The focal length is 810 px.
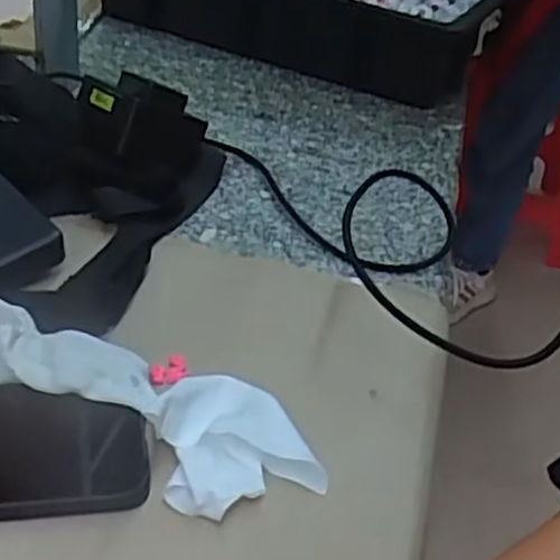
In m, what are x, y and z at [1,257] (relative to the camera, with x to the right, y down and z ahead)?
(-0.169, -0.014, 0.490)

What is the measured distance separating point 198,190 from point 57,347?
0.221 metres

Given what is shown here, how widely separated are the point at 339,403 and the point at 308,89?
1.506 ft

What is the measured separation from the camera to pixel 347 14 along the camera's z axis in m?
0.785

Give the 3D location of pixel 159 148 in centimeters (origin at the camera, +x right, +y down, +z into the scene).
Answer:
(-8.8, -9.6, 58.7)

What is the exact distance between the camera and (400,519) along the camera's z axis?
39.6 centimetres

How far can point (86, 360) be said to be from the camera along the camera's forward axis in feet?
1.367

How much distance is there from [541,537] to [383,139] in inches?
18.25

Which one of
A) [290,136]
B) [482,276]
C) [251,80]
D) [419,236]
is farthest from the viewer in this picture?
[482,276]

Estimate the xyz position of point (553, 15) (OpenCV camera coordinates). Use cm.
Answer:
(43.4, -42.0, 128.9)

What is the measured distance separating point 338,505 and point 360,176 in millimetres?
344

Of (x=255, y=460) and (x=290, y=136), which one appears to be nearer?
(x=255, y=460)

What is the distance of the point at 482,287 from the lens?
176.9 cm

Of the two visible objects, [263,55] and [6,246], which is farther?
[263,55]

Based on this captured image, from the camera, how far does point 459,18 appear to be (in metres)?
0.785

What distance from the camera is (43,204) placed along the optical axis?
22.11 inches

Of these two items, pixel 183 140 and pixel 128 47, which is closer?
pixel 183 140

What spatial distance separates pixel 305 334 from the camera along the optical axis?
0.480 m

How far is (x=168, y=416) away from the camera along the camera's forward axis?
389mm

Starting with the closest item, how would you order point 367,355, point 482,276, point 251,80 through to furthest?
point 367,355, point 251,80, point 482,276

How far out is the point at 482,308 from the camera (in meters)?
1.811

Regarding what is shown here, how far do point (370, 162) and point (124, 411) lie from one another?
0.365 metres

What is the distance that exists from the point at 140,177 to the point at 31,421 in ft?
0.746
